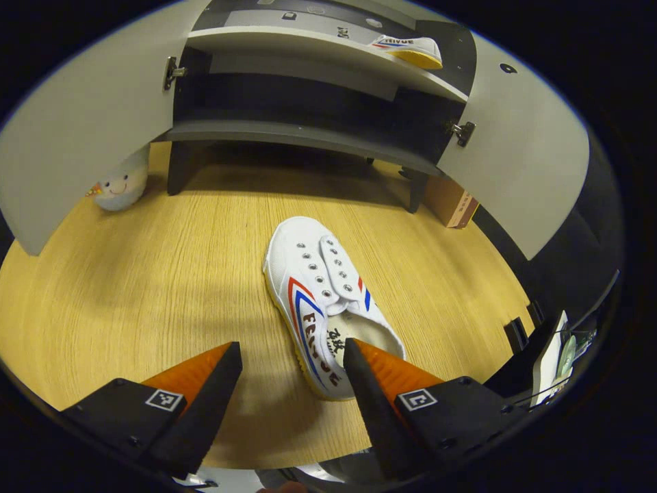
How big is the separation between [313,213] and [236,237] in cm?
13.4

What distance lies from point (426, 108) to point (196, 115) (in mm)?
472

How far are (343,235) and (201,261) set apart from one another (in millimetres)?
203

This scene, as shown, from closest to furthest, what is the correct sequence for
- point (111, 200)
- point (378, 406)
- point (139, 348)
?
point (378, 406), point (139, 348), point (111, 200)

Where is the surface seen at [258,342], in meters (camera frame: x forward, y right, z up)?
(0.180, -0.063, -0.104)

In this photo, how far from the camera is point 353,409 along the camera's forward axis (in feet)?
0.50

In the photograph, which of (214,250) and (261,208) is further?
(261,208)

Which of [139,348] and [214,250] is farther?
[214,250]

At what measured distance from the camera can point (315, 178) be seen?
1.435 ft

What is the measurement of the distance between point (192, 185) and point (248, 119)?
6.45 inches

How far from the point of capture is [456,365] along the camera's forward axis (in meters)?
0.22

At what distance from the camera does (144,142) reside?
15.0 cm

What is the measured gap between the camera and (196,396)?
0.208 feet

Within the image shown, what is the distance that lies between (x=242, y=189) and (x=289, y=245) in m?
0.19

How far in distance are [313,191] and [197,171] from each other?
0.23 meters

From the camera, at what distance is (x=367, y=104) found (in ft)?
1.50

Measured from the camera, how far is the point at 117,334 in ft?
0.40

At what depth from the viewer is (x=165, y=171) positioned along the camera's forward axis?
32.5 cm

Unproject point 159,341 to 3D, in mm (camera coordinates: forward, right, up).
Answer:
(141, -155, -103)

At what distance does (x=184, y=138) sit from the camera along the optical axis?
0.674ft

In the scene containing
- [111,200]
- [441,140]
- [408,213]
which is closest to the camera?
[111,200]

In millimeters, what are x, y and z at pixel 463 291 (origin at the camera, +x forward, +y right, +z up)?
(327, 243, -86)
